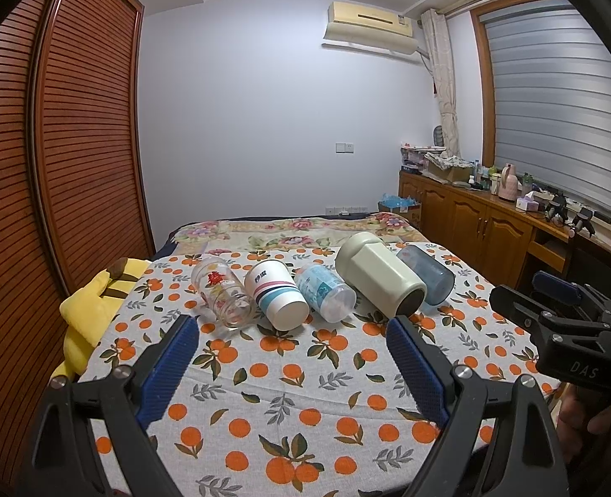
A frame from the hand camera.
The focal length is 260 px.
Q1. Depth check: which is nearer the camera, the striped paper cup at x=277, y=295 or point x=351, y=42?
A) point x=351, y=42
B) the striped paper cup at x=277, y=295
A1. B) the striped paper cup at x=277, y=295

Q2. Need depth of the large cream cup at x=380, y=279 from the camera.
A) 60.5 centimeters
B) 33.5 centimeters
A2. B) 33.5 centimeters

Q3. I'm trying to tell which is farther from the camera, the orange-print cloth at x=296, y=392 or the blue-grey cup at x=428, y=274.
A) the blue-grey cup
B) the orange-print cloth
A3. A) the blue-grey cup

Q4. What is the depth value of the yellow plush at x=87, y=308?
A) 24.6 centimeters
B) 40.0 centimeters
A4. B) 40.0 centimeters

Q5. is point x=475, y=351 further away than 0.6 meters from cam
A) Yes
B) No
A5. B) No

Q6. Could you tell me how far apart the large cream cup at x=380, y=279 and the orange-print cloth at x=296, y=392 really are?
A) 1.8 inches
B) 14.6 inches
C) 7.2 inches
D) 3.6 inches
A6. C) 7.2 inches

